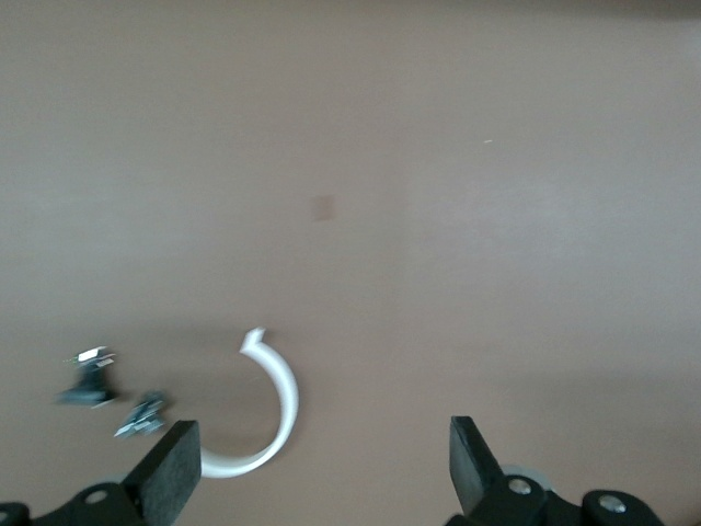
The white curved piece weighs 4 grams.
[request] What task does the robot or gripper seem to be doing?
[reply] Reaching toward small items on a surface
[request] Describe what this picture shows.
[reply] Two dark gripper fingers are held over a plain beige-grey surface with a white curved strip and two small, blurry, dark shiny objects at the lower left.
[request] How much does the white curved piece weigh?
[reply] 4 grams
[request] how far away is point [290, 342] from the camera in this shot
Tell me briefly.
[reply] 51.6 cm, roughly.
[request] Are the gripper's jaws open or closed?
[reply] The gripper's jaws are wide open.
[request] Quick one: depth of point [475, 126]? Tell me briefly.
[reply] The depth is 51.1 cm.
